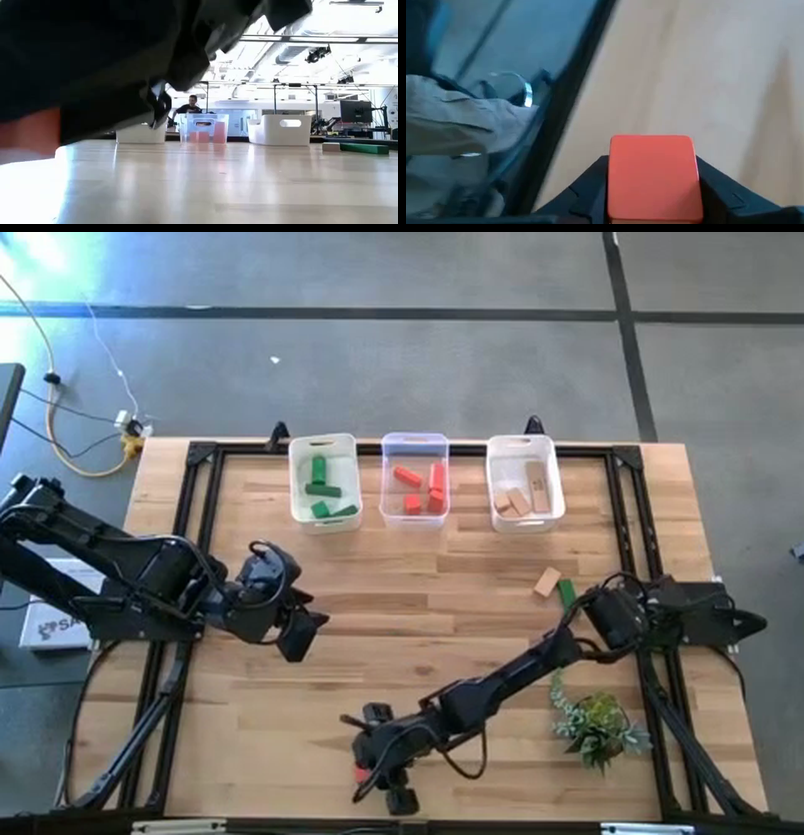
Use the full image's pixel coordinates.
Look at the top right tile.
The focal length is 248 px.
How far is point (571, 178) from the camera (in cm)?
14.3
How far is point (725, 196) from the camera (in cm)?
6.8
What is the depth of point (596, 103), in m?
0.16
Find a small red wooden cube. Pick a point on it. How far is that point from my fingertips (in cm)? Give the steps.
Where the fingertips would meet: pixel (644, 165), depth ≈ 10.9 cm
Small red wooden cube: pixel (652, 176), depth ≈ 7.9 cm
Ahead = object depth - fingertip depth = 7.9 - 10.9 = -3.0 cm
Right of the fingertips ≈ 0.0 cm
Down from the fingertips ≈ -0.2 cm
Distance = sqrt(ahead^2 + right^2 + down^2) = sqrt((-3.0)^2 + 0.0^2 + (-0.2)^2) = 3.0 cm
